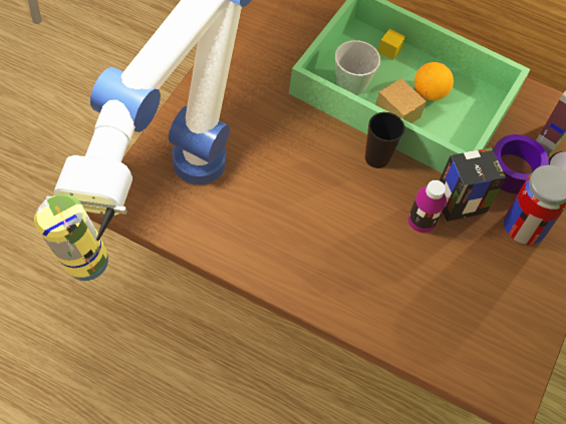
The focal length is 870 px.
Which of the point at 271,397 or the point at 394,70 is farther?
the point at 271,397

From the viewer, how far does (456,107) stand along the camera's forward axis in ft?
5.621

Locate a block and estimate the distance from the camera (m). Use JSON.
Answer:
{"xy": [391, 44], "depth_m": 1.735}

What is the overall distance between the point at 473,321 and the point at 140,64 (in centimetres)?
69.7

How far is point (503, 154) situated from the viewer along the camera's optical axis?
1664 mm

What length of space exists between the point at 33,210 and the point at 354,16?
1006 millimetres

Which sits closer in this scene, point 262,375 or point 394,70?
point 394,70

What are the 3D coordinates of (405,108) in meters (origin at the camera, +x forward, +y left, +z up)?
(1.635, -0.230, 0.194)

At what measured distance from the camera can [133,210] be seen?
153.5 centimetres

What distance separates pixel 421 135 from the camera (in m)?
1.583

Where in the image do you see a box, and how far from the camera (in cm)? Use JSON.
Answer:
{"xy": [471, 183], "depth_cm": 147.9}

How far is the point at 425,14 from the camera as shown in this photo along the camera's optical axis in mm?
2153

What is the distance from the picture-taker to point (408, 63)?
1.762 metres

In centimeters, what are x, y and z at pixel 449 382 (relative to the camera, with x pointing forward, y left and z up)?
(141.9, -27.1, -27.9)

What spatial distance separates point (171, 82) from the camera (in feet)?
8.263

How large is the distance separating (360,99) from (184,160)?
0.346 m

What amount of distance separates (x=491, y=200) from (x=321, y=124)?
351 mm

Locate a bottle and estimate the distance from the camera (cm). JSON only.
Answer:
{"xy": [428, 206], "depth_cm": 149.5}

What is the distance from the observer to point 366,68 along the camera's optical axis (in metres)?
1.711
